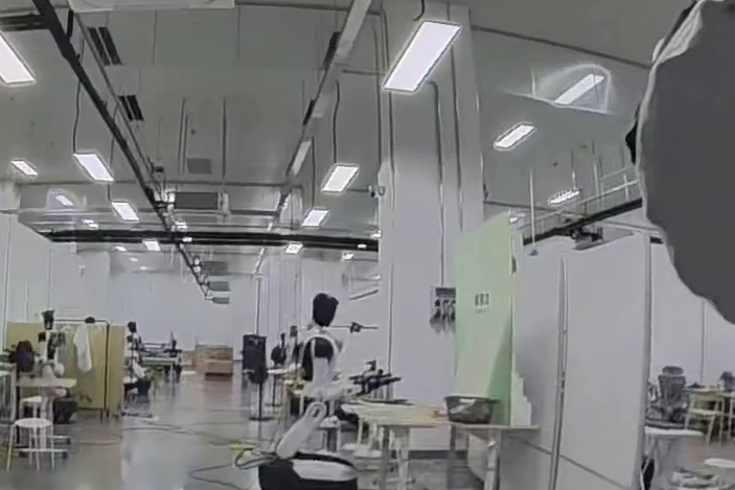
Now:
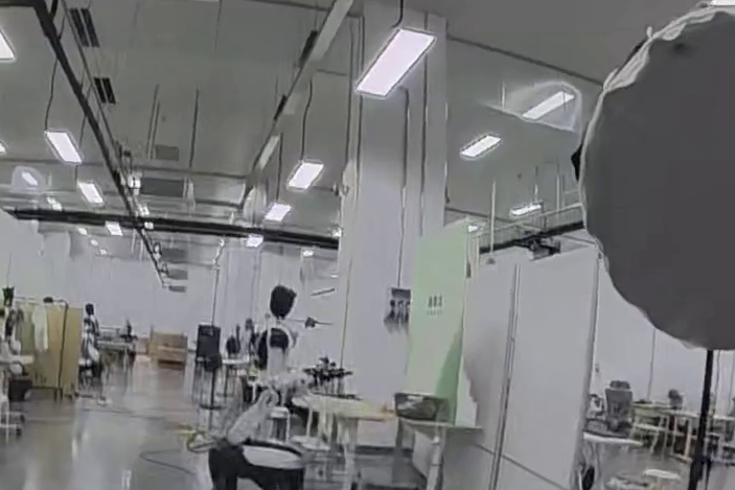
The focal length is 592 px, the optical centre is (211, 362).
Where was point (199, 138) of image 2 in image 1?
[230, 148]
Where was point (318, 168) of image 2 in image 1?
[352, 170]
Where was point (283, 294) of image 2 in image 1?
[325, 301]
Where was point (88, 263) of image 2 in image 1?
[128, 281]
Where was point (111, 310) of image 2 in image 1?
[154, 326]
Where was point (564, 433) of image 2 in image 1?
[623, 428]
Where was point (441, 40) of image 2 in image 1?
[465, 29]
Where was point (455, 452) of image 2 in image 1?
[511, 454]
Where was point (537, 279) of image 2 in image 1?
[584, 268]
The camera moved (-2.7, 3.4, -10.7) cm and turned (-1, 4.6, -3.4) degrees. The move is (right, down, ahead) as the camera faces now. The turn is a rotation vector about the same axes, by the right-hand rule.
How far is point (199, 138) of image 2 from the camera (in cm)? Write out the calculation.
Match in image 1: (230, 148)
Lens distortion: too large to triangulate
Depth ≈ 796.4 cm
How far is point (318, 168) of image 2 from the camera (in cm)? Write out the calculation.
Match in image 1: (352, 170)
Lens distortion: too large to triangulate
Depth ≈ 708.4 cm
